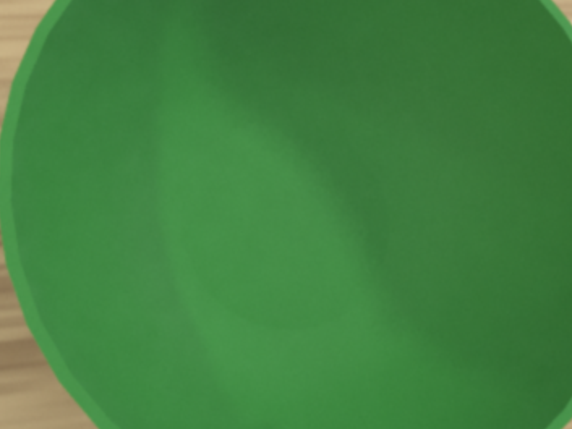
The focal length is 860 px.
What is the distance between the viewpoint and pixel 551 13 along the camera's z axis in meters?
0.226

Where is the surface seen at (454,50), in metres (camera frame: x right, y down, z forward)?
(0.048, -0.047, 0.248)

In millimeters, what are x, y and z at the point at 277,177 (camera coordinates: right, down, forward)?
(-2, -11, 252)

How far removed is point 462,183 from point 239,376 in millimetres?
87

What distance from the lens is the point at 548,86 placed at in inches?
9.31

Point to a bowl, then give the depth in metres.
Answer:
[316,204], 0.253 metres

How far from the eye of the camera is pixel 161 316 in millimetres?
230

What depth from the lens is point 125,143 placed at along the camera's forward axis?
0.764 ft

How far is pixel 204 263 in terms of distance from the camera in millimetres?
241

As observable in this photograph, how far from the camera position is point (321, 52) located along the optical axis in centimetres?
25.4

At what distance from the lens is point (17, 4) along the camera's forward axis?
0.246 metres

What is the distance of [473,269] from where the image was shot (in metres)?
0.250
